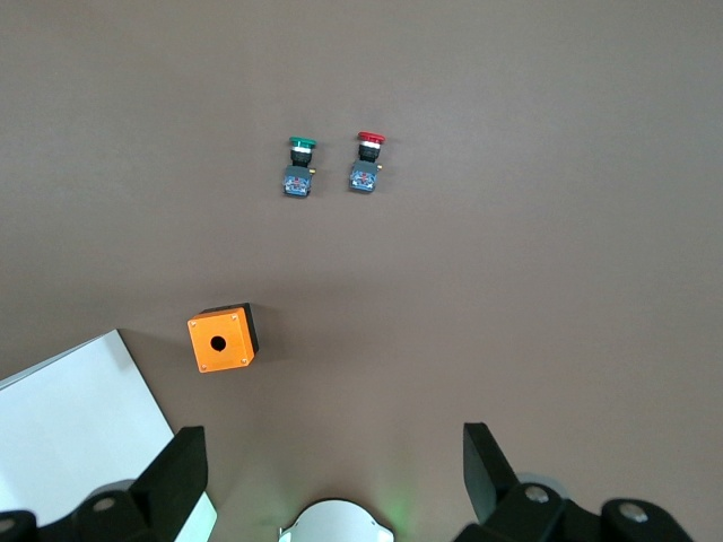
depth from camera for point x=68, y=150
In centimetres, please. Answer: 62.6
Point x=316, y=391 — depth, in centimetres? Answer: 68.2
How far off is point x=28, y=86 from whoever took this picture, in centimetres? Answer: 61.1
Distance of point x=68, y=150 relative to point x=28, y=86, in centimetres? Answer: 9.8
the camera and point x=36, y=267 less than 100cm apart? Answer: yes
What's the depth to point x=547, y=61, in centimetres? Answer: 59.3
